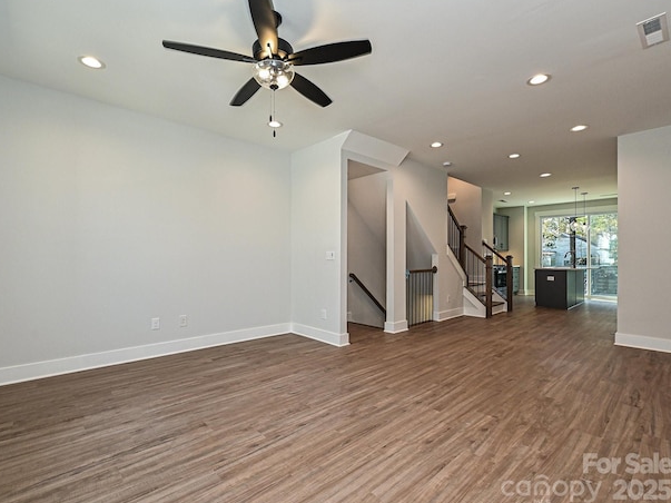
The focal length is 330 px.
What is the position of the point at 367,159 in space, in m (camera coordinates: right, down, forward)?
(0.48, -1.34, 4.78)

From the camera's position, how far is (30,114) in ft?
10.5

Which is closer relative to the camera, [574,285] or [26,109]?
[26,109]

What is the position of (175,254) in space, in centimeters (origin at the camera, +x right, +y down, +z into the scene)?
(-196, 3, 405)

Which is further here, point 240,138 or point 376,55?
point 240,138

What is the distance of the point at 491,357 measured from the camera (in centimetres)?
383

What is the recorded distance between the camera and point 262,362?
3.69 meters

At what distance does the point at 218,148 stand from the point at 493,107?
340cm

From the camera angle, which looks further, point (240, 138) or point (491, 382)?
point (240, 138)

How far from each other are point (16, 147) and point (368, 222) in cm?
490

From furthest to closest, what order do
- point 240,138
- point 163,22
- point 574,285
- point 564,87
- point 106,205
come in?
point 574,285
point 240,138
point 106,205
point 564,87
point 163,22

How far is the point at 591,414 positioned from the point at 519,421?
61 cm

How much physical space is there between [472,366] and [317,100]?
10.1 ft

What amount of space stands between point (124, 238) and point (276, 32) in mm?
2875

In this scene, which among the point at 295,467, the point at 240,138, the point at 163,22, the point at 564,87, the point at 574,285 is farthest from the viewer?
the point at 574,285

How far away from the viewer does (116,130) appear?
366 cm

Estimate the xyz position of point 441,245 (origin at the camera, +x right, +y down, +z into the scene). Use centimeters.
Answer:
(199, -12, 612)

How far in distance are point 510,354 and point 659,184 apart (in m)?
2.89

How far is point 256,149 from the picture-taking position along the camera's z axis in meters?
4.80

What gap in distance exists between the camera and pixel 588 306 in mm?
7958

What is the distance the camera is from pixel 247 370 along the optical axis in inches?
136

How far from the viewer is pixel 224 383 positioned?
3.11m

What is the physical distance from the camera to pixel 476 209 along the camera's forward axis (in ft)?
25.9
